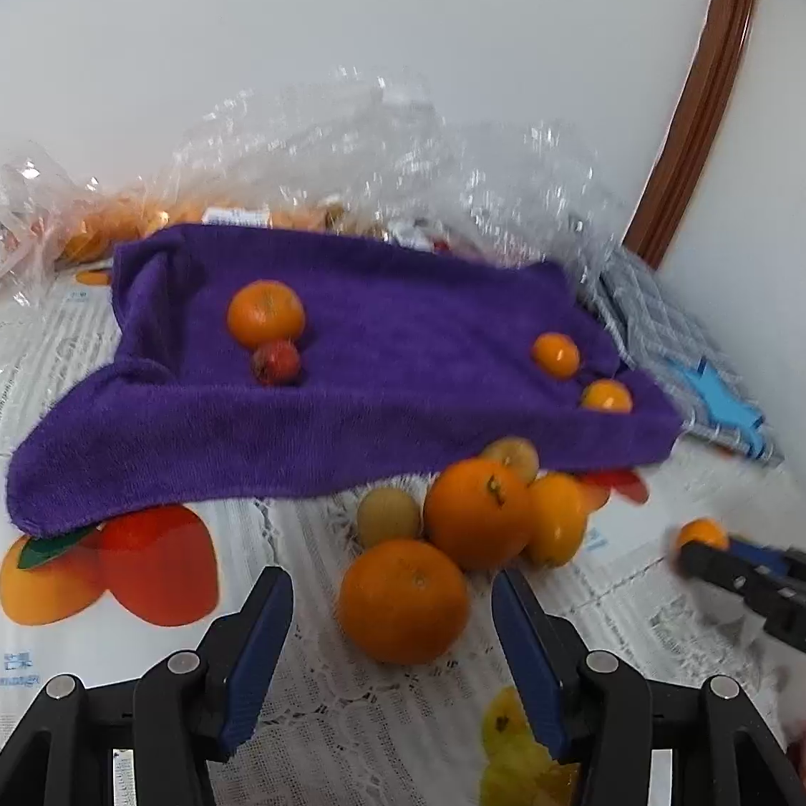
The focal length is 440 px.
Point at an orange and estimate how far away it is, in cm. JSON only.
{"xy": [405, 602], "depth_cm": 11.7}
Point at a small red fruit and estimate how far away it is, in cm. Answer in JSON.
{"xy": [274, 360], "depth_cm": 19.2}
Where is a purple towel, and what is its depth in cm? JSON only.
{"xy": [421, 369], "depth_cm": 25.4}
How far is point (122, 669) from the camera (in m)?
0.103
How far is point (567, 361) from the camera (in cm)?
28.3
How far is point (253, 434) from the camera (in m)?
0.152
